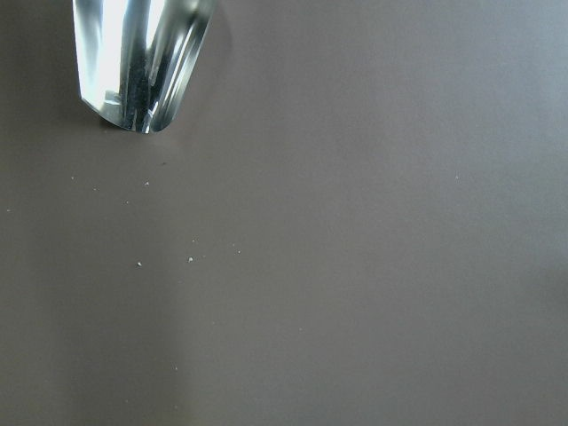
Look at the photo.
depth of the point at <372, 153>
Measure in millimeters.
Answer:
327 millimeters
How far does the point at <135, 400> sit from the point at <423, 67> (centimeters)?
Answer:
34.9 centimeters
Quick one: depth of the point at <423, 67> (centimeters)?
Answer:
32.7 centimeters
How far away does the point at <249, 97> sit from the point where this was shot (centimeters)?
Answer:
32.0 centimeters
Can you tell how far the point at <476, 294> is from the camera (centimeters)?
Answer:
33.5 centimeters
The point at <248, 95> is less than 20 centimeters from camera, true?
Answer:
No
